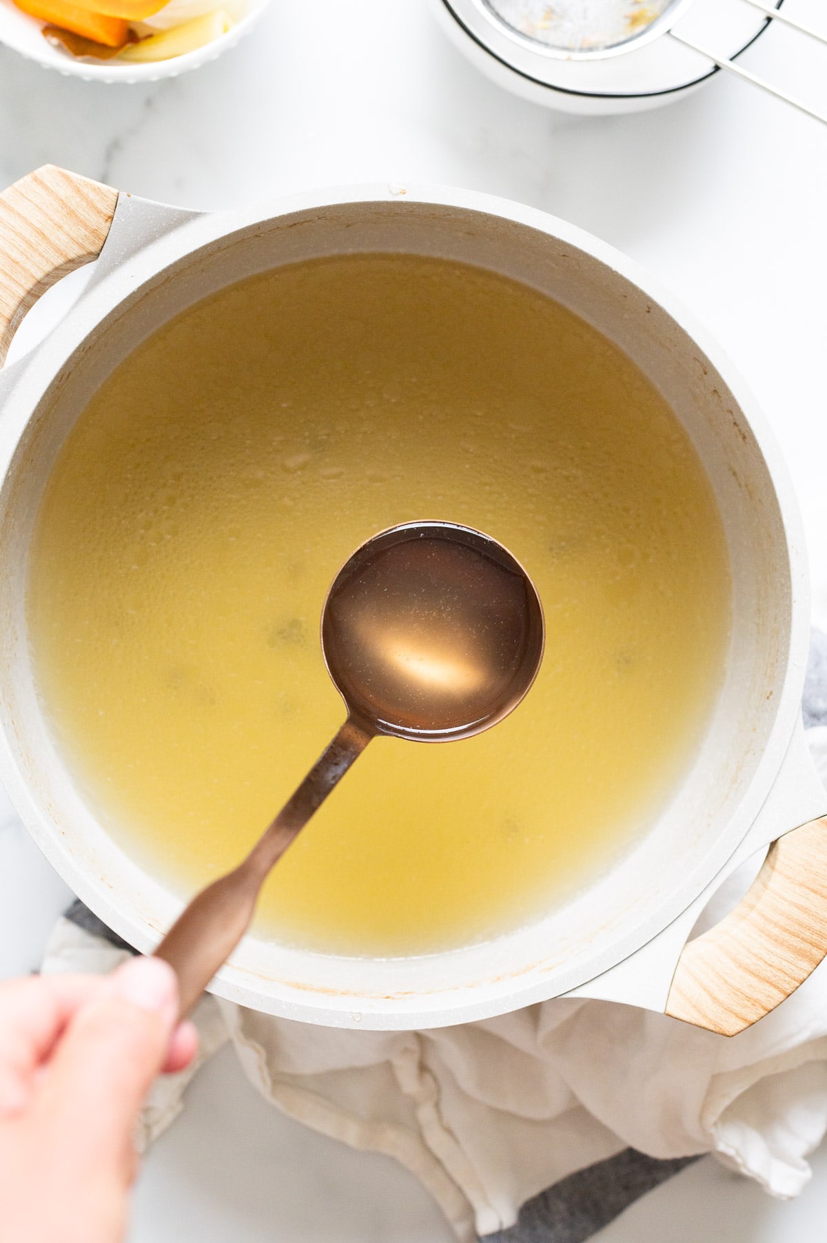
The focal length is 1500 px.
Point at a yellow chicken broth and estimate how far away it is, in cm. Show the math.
Pixel: (267, 539)
Edges: (54, 474), (706, 717)
Size in pixels = √((706 − 54)² + (717 − 474)²) = 696 px
True size ≈ 22.1 cm
Distance from the camera = focal length × true size / size in pixels = 1500 × 22.1 / 696 = 47.6 cm
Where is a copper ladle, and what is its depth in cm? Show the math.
Pixel: (391, 679)
Edges: (182, 1011), (499, 545)
Size in pixels = √((499 − 182)² + (1011 − 545)²) = 564 px
True size ≈ 16.4 cm
Distance from the camera = focal length × true size / size in pixels = 1500 × 16.4 / 564 = 43.6 cm
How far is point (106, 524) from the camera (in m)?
0.469
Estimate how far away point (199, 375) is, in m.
0.469
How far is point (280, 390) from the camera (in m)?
0.476
